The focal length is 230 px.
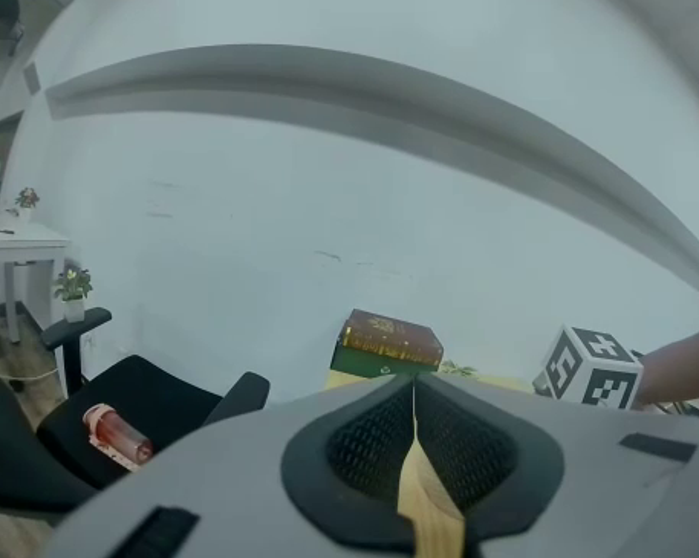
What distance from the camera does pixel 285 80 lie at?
1.959 ft

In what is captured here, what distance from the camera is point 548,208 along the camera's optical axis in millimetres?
548

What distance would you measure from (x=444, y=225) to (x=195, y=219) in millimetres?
742

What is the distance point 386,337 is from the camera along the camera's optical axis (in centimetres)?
48.2

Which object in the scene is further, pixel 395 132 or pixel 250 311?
pixel 250 311

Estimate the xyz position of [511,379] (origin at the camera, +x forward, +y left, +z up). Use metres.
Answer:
(0.599, -0.507, -0.343)

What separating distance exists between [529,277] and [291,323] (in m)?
0.733

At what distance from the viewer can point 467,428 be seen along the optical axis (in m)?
0.067

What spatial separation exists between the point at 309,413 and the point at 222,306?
0.699m

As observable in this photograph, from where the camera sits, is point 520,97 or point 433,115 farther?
point 433,115

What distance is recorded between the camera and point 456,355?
62.2 cm

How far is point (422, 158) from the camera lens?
582 millimetres

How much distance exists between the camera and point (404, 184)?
0.594 meters

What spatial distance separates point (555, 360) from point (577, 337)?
0.035m

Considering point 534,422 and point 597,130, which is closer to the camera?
point 534,422

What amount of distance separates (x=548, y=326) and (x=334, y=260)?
0.727 metres

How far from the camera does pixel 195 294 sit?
68.3 centimetres

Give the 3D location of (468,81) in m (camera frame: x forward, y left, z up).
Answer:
(0.402, -0.266, 0.491)

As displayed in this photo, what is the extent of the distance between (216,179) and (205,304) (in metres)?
0.371

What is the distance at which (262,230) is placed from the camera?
644mm

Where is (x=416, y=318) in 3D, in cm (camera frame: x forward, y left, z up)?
(62.3, -18.5, -11.4)
